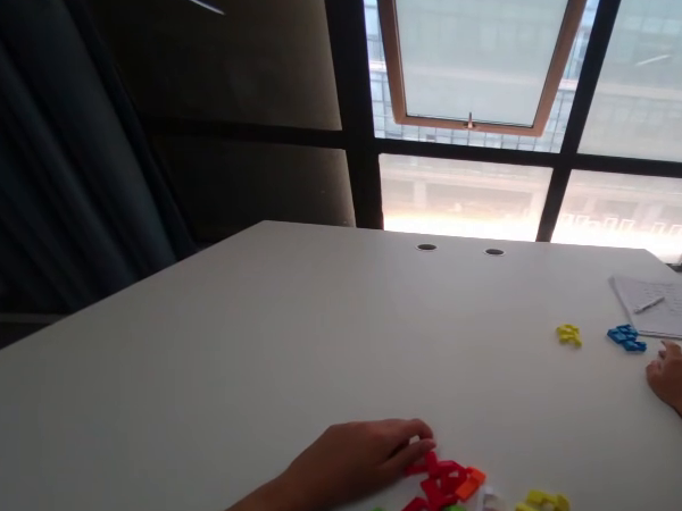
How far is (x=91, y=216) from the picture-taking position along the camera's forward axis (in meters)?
1.857

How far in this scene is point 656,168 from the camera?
48.69 inches

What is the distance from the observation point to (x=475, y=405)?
40.9cm

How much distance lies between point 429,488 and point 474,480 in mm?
46

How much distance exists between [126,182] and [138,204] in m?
0.106

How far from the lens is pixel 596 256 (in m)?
0.885

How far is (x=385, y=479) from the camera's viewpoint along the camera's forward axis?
32.0 centimetres

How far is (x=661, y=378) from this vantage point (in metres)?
0.360

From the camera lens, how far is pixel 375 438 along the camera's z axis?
1.116 ft

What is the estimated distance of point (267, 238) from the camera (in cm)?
103.9

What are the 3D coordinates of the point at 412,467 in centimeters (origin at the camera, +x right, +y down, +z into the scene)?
(6.2, 29.4, 33.5)

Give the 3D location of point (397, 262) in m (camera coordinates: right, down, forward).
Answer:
(0.130, 0.019, 0.894)

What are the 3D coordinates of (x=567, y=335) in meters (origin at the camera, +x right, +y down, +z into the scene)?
(0.375, 0.175, 0.515)

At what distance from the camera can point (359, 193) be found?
1.706m
